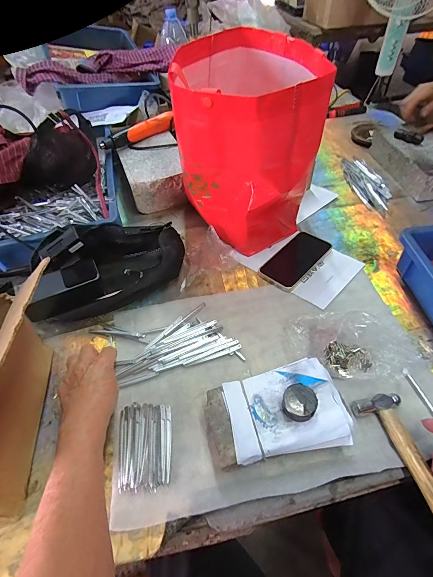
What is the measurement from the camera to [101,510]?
0.909 feet

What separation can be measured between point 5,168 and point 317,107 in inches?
20.89

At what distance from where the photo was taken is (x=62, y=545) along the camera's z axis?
0.777 feet

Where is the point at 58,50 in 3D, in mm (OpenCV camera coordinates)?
(-489, -736, 960)

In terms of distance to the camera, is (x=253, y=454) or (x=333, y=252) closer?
(x=253, y=454)

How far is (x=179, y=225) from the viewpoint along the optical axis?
644mm

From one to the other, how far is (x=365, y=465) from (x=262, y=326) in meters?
0.220

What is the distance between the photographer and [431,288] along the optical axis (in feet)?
1.499

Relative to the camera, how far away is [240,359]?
0.462 meters

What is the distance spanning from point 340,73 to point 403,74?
1.780 ft

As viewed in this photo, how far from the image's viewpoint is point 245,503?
1.129 feet

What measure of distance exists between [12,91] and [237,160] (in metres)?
0.910

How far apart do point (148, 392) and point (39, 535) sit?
202mm

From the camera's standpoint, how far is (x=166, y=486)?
1.183 ft

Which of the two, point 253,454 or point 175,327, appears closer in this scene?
point 253,454

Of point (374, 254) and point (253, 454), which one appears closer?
point (253, 454)

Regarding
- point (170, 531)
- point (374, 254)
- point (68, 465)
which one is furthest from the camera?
point (374, 254)

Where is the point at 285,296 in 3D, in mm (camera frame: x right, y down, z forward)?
(118, 13, 530)

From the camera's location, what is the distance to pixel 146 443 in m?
0.385

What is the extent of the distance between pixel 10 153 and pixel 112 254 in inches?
9.75

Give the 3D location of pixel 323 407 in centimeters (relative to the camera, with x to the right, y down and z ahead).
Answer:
(12.7, 14.1, 36.8)

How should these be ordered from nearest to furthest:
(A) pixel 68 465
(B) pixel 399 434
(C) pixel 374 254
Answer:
1. (A) pixel 68 465
2. (B) pixel 399 434
3. (C) pixel 374 254

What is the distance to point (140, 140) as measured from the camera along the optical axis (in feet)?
2.334
